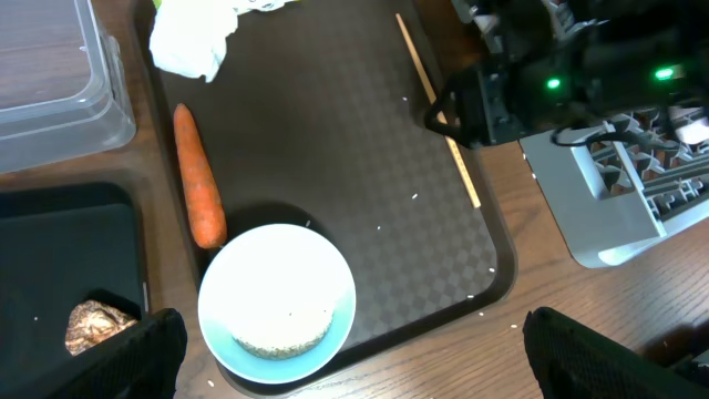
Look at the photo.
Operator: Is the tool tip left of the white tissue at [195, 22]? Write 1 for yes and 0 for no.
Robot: 0
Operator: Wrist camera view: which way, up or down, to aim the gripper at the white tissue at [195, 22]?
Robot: Up.
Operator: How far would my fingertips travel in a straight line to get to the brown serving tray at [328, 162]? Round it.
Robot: Approx. 28cm.
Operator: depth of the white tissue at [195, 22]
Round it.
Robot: Approx. 34cm.
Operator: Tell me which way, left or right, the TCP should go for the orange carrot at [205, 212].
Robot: Left.
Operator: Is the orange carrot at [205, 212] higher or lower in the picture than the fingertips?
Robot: Higher.
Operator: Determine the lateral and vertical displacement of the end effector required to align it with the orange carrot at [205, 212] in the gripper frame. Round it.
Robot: Left by 13cm, down by 7cm.
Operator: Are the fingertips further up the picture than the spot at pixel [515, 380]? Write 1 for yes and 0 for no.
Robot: 1.
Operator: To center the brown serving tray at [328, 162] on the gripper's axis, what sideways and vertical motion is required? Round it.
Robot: Left by 3cm, down by 5cm.
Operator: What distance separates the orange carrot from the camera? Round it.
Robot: Approx. 30cm.
